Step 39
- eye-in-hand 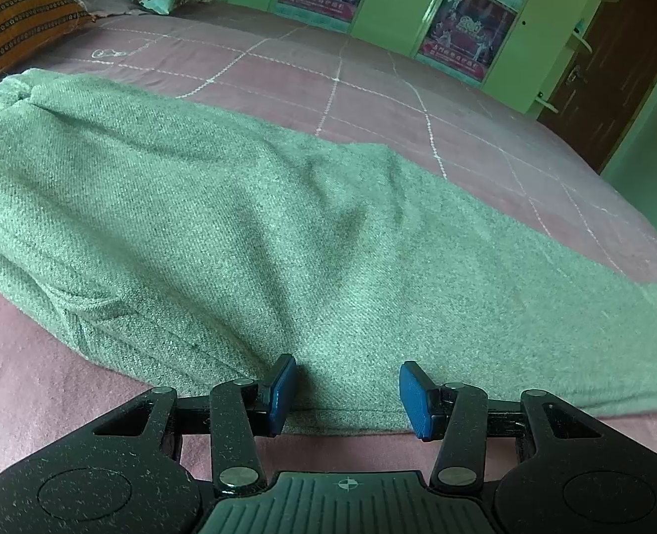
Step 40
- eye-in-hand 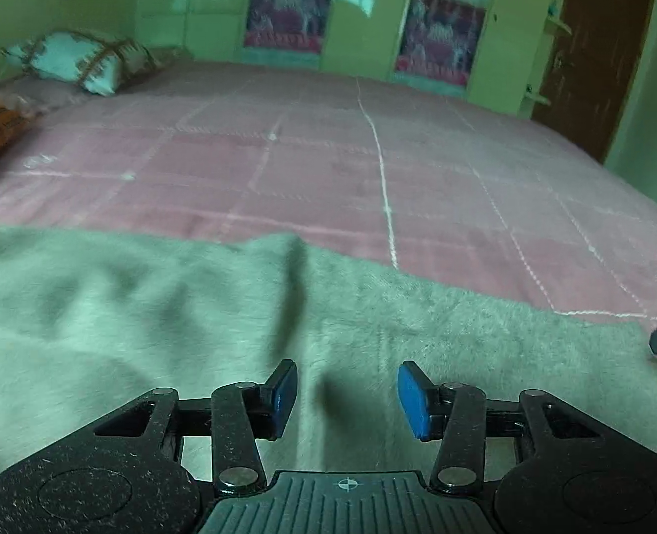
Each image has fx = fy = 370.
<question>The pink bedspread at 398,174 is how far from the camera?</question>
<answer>about 19.1 in</answer>
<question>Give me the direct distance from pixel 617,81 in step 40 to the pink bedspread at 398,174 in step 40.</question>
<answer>about 112.5 in</answer>
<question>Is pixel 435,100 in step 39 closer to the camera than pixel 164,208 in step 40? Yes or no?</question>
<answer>no</answer>
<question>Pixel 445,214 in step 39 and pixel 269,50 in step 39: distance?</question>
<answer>about 19.0 in</answer>
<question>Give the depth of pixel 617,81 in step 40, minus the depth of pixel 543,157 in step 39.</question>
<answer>48.6 in</answer>
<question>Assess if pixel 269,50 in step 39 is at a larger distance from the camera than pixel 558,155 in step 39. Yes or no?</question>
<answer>no</answer>
